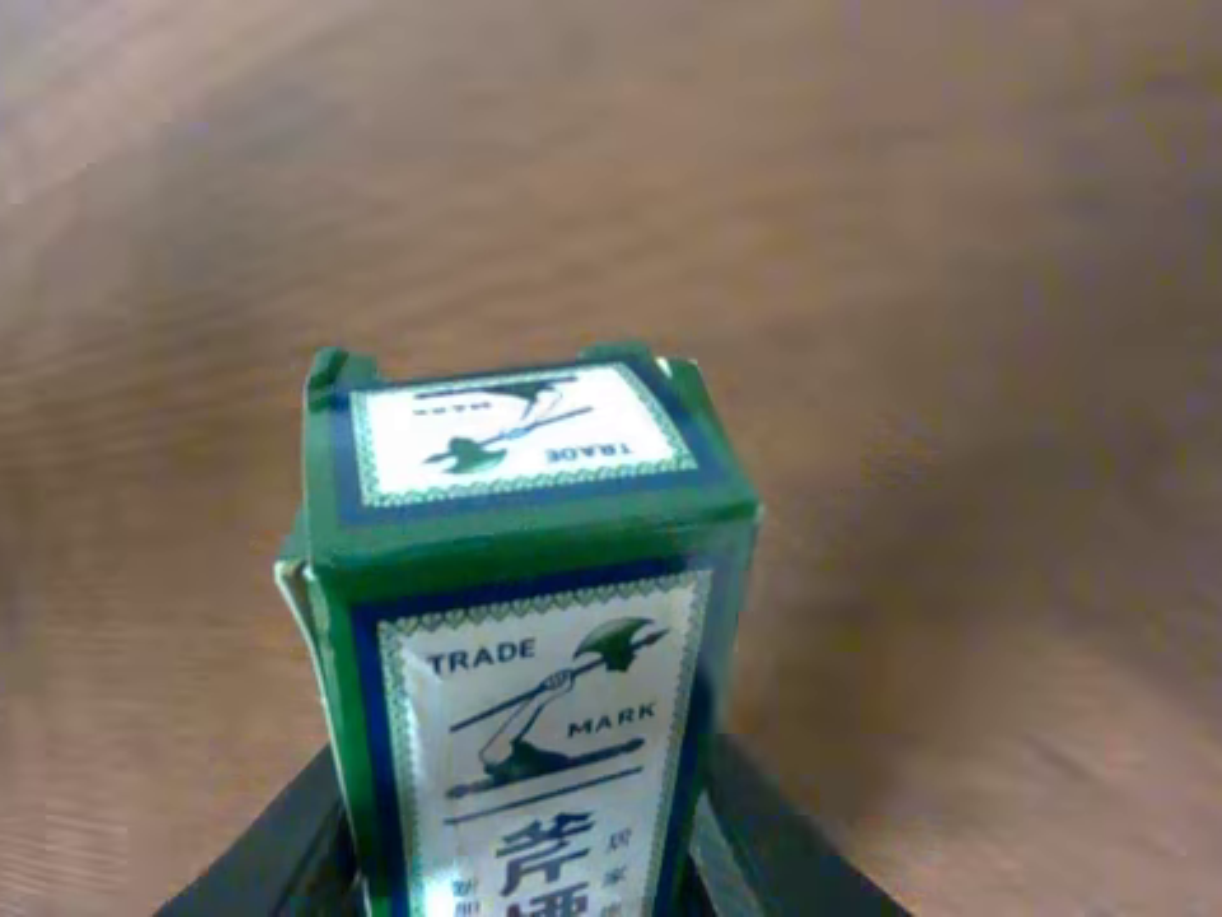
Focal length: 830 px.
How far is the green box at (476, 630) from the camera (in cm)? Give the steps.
Real span ≈ 3.2 cm
Opposite edges: (304, 630), (731, 630)
Span in pixels = 731 - 304 = 427 px
Depth = focal length · real span / span in pixels = 830 · 3.2 / 427 = 6.2 cm
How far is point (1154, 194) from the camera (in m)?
0.110
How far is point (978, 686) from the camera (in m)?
0.112
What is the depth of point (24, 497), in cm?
27.2
